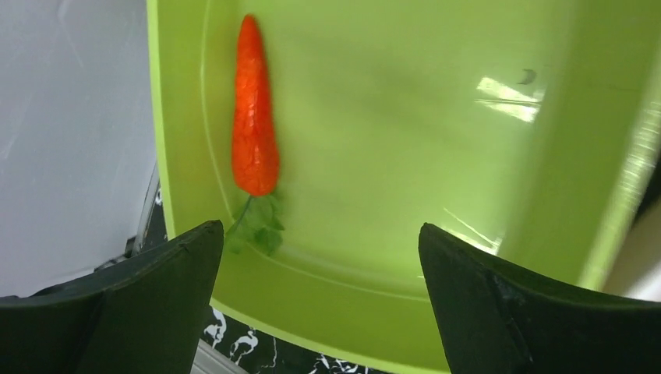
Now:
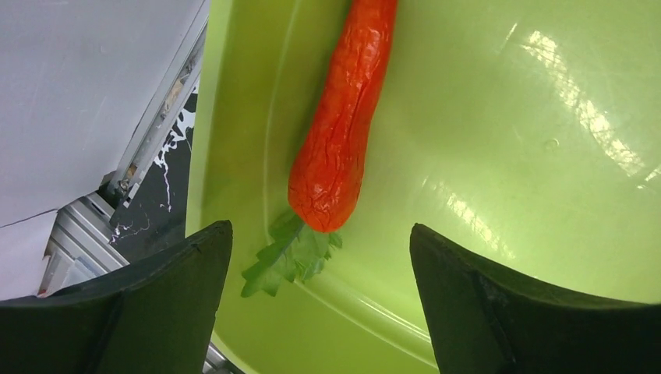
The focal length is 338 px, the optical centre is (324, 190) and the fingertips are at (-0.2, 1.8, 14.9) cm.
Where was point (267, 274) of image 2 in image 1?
[232, 240]
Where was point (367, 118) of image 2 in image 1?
[267, 110]
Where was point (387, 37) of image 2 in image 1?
[259, 60]
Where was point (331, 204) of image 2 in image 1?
[256, 166]
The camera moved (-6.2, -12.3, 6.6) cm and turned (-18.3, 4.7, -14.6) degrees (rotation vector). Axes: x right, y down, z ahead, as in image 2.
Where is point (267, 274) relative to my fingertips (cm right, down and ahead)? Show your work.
Same point in image 1: (232, 240)
Lens distortion: small
With the camera's turn undone = (232, 240) rotated by (18.3, -4.7, 14.6) degrees = (204, 102)
Parallax in y = 102 - 274 = -172 px
Pixels from centre = 102 - 190 = -88 px
Depth = (focal length * move down - pixels from centre * move ahead) / parallax = (338 * (-12.3) - (-88) * 6.6) / (-172) = (-4157.4 - (-580.8)) / (-172) = -3576.6 / (-172) = 20.8 cm
Right of the camera = (x - centre x) * depth / focal length = (267 - 324) * 20.8 / 338 = -3.5 cm
Down from the camera = (y - centre y) * depth / focal length = (274 - 190) * 20.8 / 338 = 5.2 cm
From the fingertips = (right, down, depth) - fingertips = (-3.5, 5.2, 20.8) - (-0.2, 1.8, 14.9) = (-3.3, 3.4, 5.9) cm
If I closed now, would that point be between the fingertips? no
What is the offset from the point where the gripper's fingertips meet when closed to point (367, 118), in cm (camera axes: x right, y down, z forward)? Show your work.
Same point in image 1: (267, 110)
Lens distortion: small
With the camera's turn undone = (267, 110) rotated by (18.3, -4.7, 14.6) degrees = (268, -38)
Parallax in y = -38 - 118 = -156 px
Pixels from centre = -38 - 190 = -228 px
Depth = (focal length * move down - pixels from centre * move ahead) / parallax = (338 * (-12.3) - (-228) * 6.6) / (-156) = (-4157.4 - (-1504.8)) / (-156) = -2652.6 / (-156) = 17.0 cm
Right of the camera = (x - centre x) * depth / focal length = (367 - 324) * 17.0 / 338 = 2.2 cm
Down from the camera = (y - centre y) * depth / focal length = (118 - 190) * 17.0 / 338 = -3.6 cm
From the fingertips = (right, down, depth) - fingertips = (2.2, -3.6, 17.0) - (-0.2, 1.8, 14.9) = (2.4, -5.4, 2.1) cm
If I closed now, would that point be between the fingertips? no
